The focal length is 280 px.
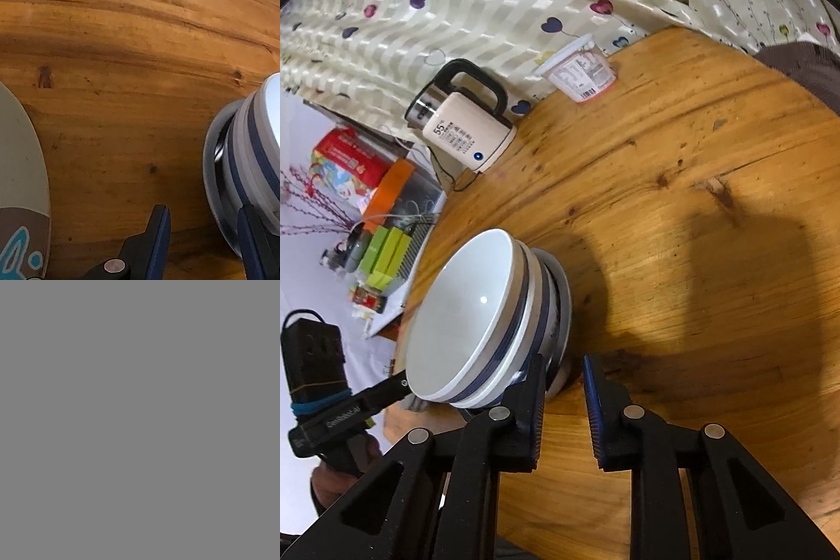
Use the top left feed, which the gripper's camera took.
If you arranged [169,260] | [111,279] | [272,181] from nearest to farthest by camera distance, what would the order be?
1. [111,279]
2. [272,181]
3. [169,260]

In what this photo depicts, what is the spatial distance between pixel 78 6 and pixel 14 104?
0.143 metres

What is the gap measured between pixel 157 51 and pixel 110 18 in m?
0.054

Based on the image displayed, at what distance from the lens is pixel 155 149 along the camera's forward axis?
18.1 centimetres

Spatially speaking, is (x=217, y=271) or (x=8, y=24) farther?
(x=8, y=24)

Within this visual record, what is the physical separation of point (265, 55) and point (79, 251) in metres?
0.285

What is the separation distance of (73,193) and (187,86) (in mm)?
126

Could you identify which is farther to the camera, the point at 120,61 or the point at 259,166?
the point at 120,61

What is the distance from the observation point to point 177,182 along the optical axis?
0.570 ft

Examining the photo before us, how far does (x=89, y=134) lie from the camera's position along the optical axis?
0.171m

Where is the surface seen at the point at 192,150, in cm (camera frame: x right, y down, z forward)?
(3.7, 0.7, 19.0)

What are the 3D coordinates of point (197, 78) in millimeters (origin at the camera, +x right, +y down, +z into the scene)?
(48, -53, 227)

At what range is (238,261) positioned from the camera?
15.8cm

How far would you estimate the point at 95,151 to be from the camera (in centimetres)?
16.7

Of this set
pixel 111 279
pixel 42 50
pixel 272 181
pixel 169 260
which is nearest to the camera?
pixel 111 279

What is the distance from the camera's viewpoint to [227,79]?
0.239m

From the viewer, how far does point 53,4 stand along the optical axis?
21.5 centimetres

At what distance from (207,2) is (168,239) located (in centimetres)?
29.8

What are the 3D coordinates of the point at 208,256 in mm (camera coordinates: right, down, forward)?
(40, 72, 155)

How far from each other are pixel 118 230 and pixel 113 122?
6.9 centimetres

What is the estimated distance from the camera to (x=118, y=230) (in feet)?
0.485

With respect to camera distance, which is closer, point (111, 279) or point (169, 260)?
point (111, 279)

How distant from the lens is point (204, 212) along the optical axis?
0.169 metres
